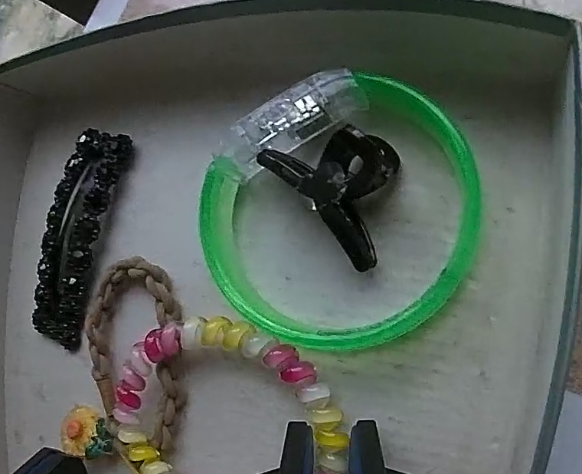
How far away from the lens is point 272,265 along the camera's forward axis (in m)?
0.137

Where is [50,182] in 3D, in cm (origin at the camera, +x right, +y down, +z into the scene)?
(-10.0, -2.6, 17.9)

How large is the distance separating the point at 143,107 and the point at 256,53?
5.2 centimetres

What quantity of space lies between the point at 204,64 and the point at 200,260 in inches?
2.47

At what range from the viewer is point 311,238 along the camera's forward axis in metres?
0.134

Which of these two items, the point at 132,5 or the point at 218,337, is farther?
the point at 132,5

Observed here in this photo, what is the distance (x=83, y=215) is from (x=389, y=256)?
0.107 metres

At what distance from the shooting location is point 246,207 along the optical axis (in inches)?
5.62

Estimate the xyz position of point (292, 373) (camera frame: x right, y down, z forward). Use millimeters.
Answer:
(0, 37, 123)

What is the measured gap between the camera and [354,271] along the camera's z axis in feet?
0.422

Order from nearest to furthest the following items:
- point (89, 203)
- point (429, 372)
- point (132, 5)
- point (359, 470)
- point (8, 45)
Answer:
point (359, 470) → point (429, 372) → point (89, 203) → point (132, 5) → point (8, 45)

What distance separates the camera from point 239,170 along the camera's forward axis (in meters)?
0.136

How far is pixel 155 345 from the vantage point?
0.442 ft

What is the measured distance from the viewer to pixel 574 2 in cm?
11.9

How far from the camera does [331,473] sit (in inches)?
4.66

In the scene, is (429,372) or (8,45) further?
(8,45)

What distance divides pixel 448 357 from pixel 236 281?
0.062 meters

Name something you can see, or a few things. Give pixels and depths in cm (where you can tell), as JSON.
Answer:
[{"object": "black beaded hair clip", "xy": [83, 235], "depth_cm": 15.6}, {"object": "green bangle", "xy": [467, 211]}, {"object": "open box", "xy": [569, 224], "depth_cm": 8.8}, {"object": "pink-yellow spiral bracelet", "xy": [218, 337]}, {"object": "sunflower charm", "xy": [79, 428], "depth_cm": 15.3}]
